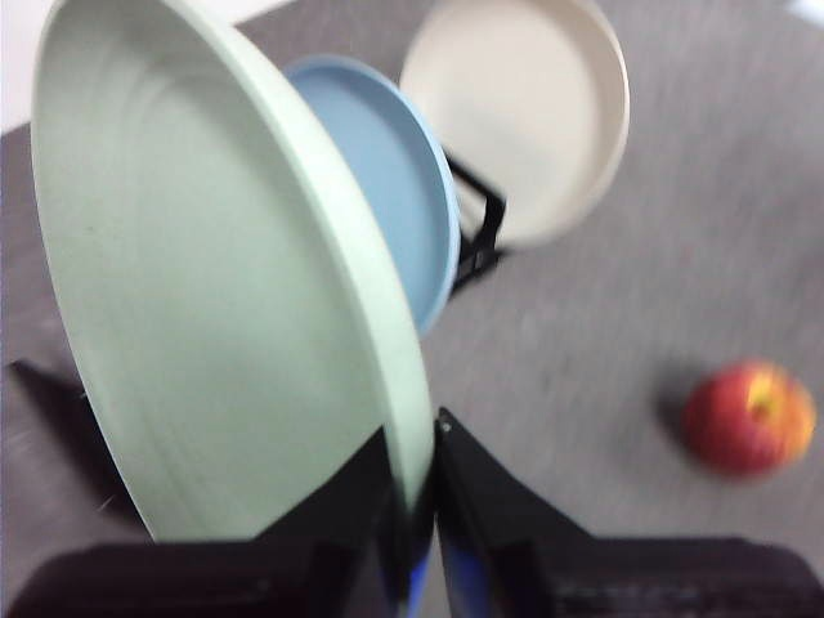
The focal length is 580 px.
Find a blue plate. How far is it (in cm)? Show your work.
Pixel: (384, 140)
Opposite edges: (335, 57), (452, 282)
Span in pixels = sqrt((452 - 335)^2 + (282 - 57)^2) = 254 px
Actual span ≈ 15.8 cm
Depth = focal length * actual span / span in pixels = 580 * 15.8 / 254 = 36.1 cm
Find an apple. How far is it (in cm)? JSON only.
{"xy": [748, 419], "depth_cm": 36.0}
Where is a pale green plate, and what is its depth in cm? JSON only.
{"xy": [236, 312], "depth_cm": 16.8}
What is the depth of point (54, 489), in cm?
40.4
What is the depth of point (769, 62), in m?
0.638
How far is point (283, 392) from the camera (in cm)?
16.4
